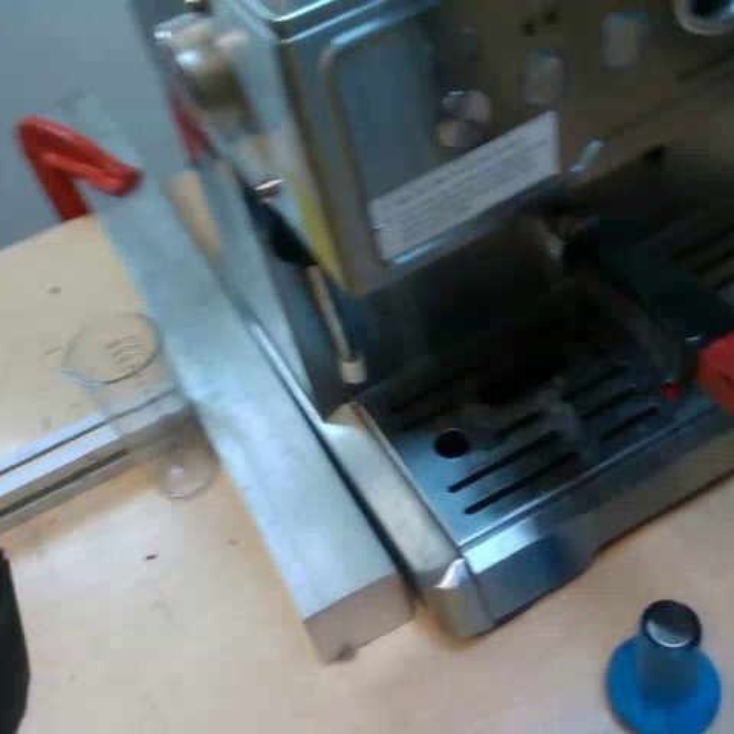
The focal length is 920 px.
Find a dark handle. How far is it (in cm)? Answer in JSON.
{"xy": [638, 283], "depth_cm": 33.4}
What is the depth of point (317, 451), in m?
0.500
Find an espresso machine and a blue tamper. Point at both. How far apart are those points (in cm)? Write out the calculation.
Espresso machine: pixel (447, 138), depth ≈ 28.8 cm
Blue tamper: pixel (664, 673), depth ≈ 39.0 cm
Offset across the image ≈ 22.0 cm
Depth offset = 39.0 - 28.8 = 10.2 cm
Distance = √(offset across the image² + depth offset²) = √(22.0² + 10.2²) = 24.2 cm
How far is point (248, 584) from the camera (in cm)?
51.4
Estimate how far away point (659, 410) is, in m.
0.469
